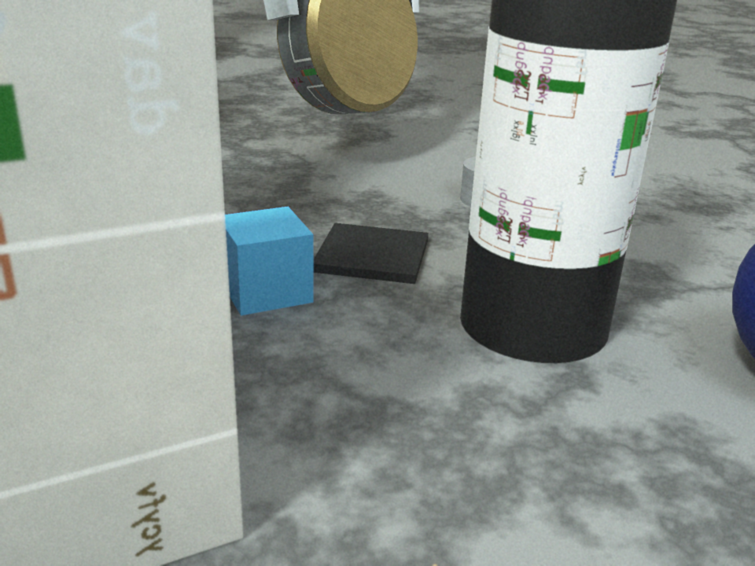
How far away from the viewer does the block near 269,260 sit?
Around 312 millimetres.
Work out how far the tile near 371,253 is from the block near 269,260.
That's roughly 65 millimetres.
Which is nearer in depth, point 267,417 or the tile near 371,253?
That's point 267,417.
Is point 93,136 nearer than 70 millimetres to the camera or not? True or false?
False
Does point 646,212 lie beyond 1000 millimetres of the camera? True or false?
False
What's the camera's distance to point 152,22?
It's roughly 144 millimetres from the lens.
What distance separates point 348,16 from point 646,212?
Around 196 millimetres, point to point.
